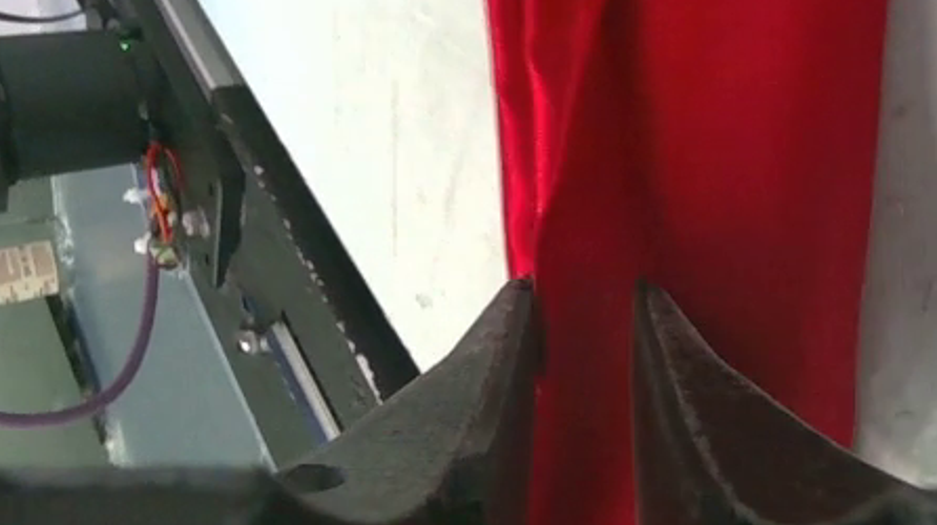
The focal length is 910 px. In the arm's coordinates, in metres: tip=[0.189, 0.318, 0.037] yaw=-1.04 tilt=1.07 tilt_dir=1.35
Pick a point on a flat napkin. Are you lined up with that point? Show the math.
Flat napkin: at (723, 7)
Spot straight below the gripper: (595, 295)
Offset right in the picture ≈ 0.015 m
Offset up in the picture ≈ 0.047 m
Picture right, in the arm's axes = (cos(yaw), sin(yaw)) = (cos(-1.04), sin(-1.04)) = (0.506, -0.862)
Picture up, in the arm's axes = (-sin(yaw), cos(yaw)) = (0.862, 0.506)
Move = offset right × picture right + offset up × picture up = 0.015 × (0.506, -0.862) + 0.047 × (0.862, 0.506) = (0.048, 0.011) m
Target = tip + move = (0.189, 0.318) + (0.048, 0.011) = (0.237, 0.329) m
Distance to move = √(0.048² + 0.011²) = 0.049 m
Lined up (within 0.02 m)? 0.049 ≥ 0.02, so no
